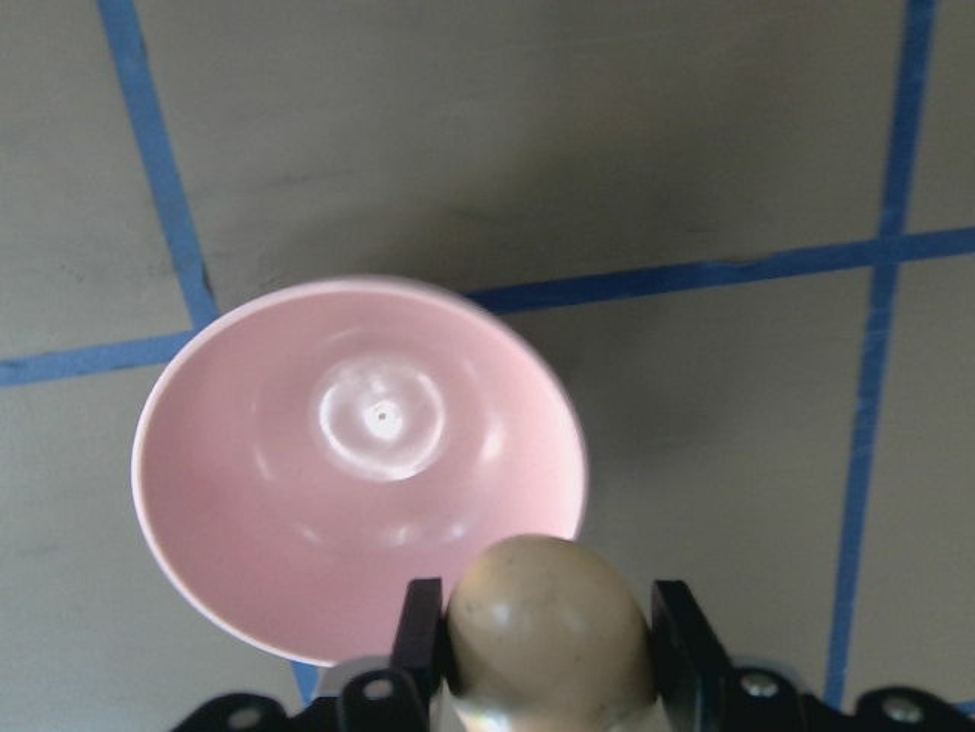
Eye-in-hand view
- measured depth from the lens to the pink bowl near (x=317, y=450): 0.228 metres
